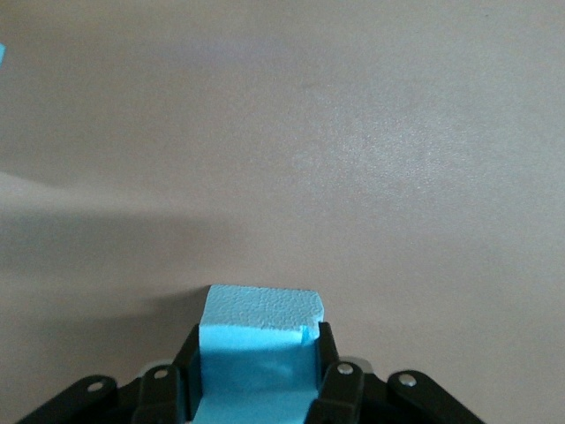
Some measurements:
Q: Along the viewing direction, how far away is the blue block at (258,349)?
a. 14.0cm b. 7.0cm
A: a.
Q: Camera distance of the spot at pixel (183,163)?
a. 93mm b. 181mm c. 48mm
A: b.
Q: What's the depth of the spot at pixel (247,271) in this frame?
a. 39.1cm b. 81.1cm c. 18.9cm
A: c.
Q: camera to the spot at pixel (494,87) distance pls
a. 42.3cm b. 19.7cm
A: b.
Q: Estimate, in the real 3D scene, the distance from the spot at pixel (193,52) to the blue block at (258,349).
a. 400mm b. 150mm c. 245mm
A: b.
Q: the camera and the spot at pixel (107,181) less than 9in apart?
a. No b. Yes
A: b.
